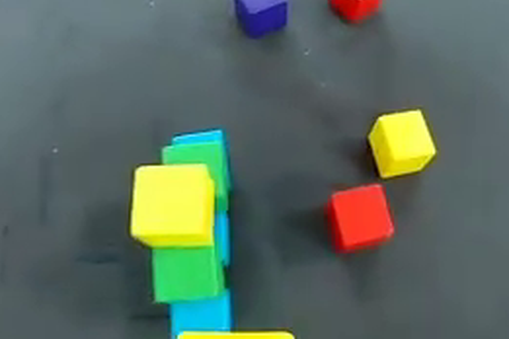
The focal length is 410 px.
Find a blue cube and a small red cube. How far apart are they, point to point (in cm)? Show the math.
Blue cube: pixel (199, 312), depth ≈ 21.5 cm
Small red cube: pixel (359, 215), depth ≈ 22.6 cm
Gap across the image ≈ 10.4 cm
Depth gap = 22.6 − 21.5 = 1.1 cm
Straight-line distance = √(gap across the image² + depth gap²) = √(10.4² + 1.1²) = 10.5 cm
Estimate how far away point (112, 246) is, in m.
0.27
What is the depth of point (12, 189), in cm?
28.3
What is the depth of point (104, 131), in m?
0.29
